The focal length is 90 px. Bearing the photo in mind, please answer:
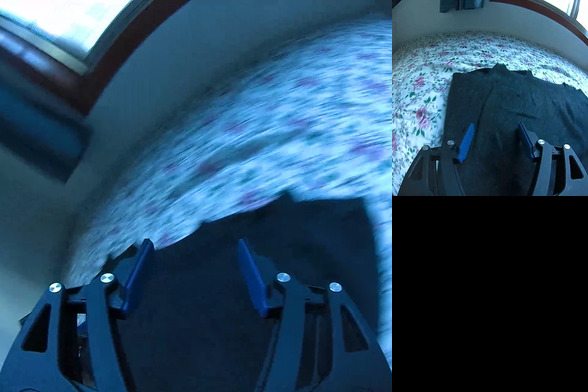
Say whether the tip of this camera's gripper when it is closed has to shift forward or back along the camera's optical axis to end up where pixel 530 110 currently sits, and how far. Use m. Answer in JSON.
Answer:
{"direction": "forward", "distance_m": 0.021}

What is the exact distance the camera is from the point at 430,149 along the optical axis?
2.55 inches

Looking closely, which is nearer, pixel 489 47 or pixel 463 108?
pixel 463 108

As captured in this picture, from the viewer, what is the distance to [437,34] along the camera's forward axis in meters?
0.432

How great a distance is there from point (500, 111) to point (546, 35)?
63.5 cm

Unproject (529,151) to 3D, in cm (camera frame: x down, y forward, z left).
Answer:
(4.6, 6.5, -3.4)

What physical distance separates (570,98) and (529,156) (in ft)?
0.837

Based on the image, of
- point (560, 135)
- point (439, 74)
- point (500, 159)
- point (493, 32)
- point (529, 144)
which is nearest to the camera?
point (529, 144)

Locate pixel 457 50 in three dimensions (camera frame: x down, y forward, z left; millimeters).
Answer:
(-169, 286, 119)

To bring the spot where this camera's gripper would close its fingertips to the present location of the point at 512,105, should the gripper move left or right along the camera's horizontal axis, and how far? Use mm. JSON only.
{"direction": "right", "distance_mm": 31}

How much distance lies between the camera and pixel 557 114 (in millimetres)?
148

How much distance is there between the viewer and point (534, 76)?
0.250m

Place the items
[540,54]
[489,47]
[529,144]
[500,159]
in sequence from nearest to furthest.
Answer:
[529,144], [500,159], [489,47], [540,54]

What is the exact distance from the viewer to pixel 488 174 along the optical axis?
8.4 centimetres

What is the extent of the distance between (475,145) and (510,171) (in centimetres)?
5.8

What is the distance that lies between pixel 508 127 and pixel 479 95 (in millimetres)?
72

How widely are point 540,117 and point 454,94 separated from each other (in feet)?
0.515

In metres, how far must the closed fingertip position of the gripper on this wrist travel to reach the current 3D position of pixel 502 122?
0.010

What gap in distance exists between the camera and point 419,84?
0.174m

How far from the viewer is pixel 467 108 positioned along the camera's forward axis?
14.3 centimetres

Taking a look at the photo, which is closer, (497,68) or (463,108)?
(463,108)

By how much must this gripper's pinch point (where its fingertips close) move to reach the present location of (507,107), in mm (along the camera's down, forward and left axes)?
(-24, 22, -21)

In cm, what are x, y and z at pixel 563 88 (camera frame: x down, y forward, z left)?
(-3.1, 22.5, -23.3)

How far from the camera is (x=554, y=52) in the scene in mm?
486

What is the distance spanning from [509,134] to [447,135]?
0.285ft

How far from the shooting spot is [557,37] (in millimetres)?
412

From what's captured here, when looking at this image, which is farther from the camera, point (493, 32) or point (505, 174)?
point (493, 32)
